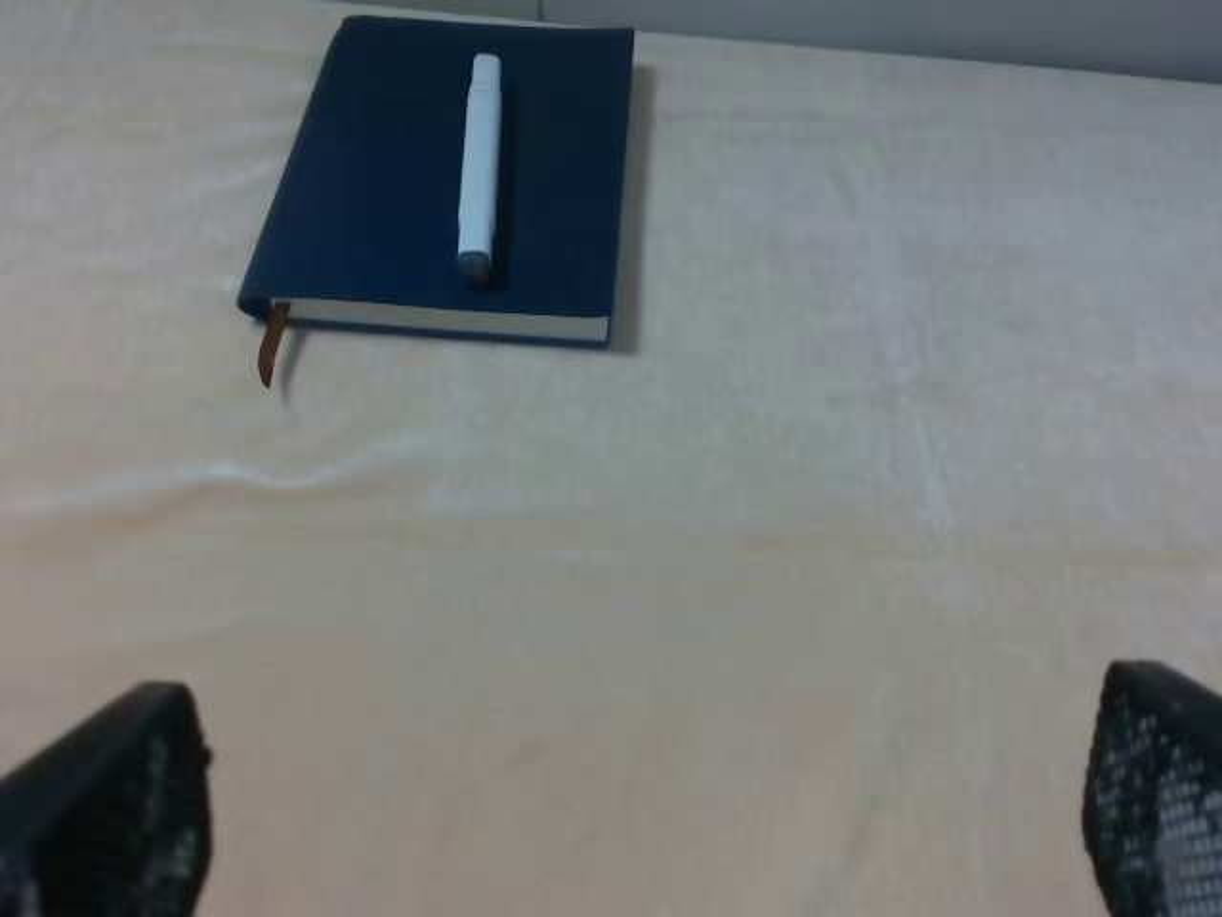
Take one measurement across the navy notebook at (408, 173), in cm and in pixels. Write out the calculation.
Physical span ≈ 15.5 cm
Opposite edges: (286, 165), (622, 188)
Span in the image = √((622 - 286)² + (188 - 165)²) = 337 px
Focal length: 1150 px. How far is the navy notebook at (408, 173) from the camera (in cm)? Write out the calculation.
Distance from the camera = focal length × physical span / span in the image = 1150 × 15.5 / 337 = 52.9 cm
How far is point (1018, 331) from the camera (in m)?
0.514
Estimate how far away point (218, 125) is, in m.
0.576
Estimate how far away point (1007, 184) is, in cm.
57.7
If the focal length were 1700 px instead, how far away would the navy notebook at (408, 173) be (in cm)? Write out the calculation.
Distance from the camera = focal length × physical span / span in the image = 1700 × 15.5 / 337 = 78.2 cm
